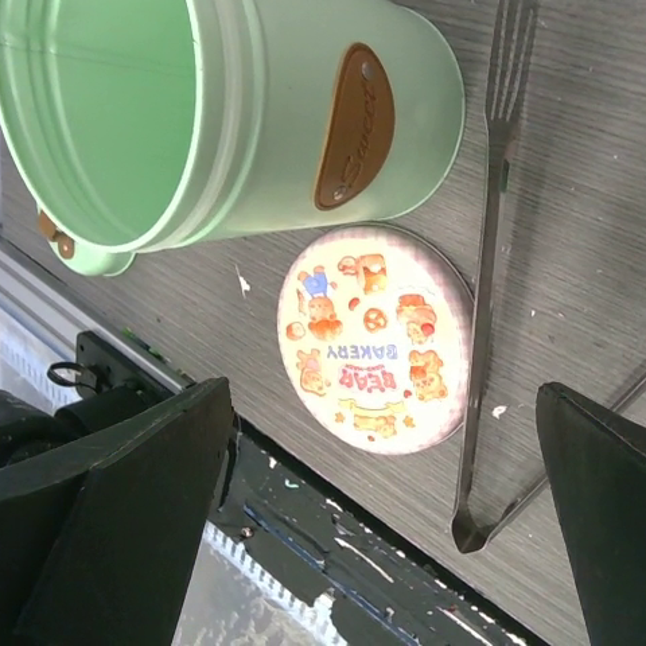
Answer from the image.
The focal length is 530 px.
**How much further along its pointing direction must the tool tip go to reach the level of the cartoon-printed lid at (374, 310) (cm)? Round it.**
11 cm

